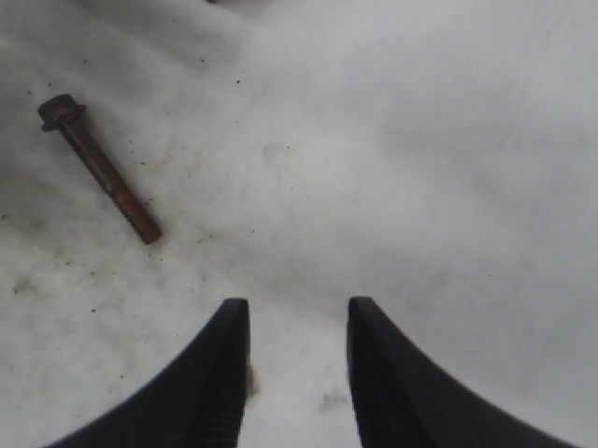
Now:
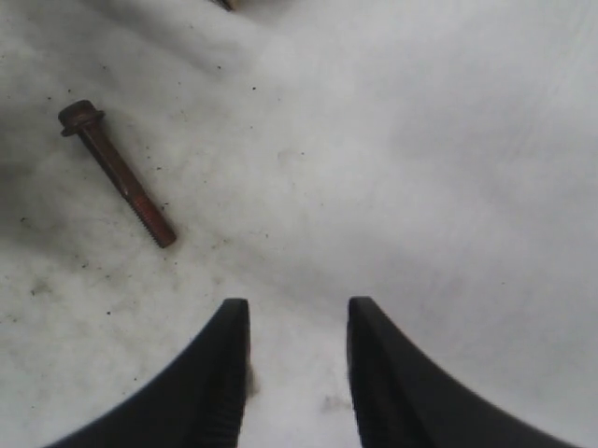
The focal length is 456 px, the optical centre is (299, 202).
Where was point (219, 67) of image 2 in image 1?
[202, 60]
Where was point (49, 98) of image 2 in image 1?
[28, 92]
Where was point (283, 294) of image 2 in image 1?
[270, 289]
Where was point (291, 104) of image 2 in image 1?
[276, 97]
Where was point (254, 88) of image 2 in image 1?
[238, 81]
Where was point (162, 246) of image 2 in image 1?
[146, 243]
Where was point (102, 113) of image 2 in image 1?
[83, 107]
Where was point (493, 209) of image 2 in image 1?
[479, 202]
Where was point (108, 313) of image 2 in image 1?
[93, 310]
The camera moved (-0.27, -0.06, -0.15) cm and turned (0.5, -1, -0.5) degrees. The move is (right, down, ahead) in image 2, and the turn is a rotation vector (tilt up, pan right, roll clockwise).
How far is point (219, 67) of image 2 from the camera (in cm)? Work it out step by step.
Same point in image 1: (202, 60)
Lens distortion: small
With the camera's turn undone = (202, 60) rotated by (-0.5, 1, 0.5) degrees = (212, 64)
Shift in x = 212 - 219 = -7 px, too small to triangulate
Depth ≈ 21.5 cm
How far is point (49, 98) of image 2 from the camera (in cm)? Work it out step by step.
Same point in image 1: (28, 92)
Lens distortion: small
With the camera's turn undone = (28, 92) rotated by (-0.5, 1, 0.5) degrees = (40, 95)
Shift in x = 40 - 49 = -9 px, too small to triangulate
Depth ≈ 21.4 cm
